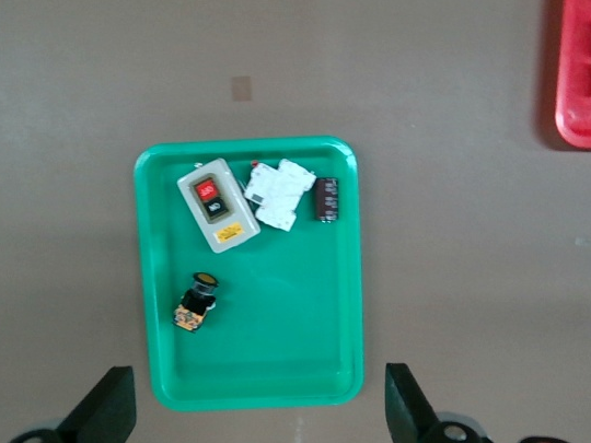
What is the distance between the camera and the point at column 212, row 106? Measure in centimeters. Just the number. 51.6
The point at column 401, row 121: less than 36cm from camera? Nope
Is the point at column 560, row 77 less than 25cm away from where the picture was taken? Nope
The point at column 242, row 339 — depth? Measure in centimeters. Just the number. 54.9
